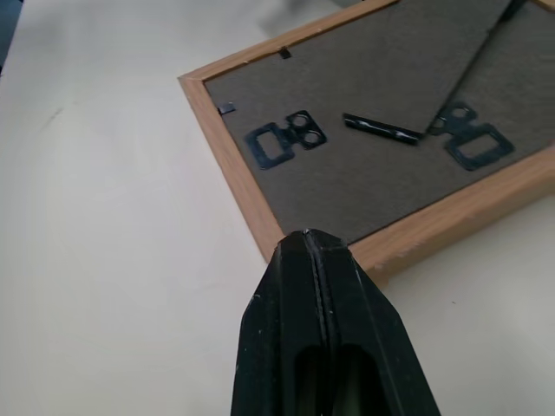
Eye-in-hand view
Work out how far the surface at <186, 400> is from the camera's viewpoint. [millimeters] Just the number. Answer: 124
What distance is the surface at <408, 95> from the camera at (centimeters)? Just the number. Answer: 14.4
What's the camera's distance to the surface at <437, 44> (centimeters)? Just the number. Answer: 15.5
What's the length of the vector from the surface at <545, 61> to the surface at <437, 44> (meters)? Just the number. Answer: 0.044
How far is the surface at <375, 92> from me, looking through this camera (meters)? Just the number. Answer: 0.148
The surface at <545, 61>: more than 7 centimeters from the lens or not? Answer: Yes
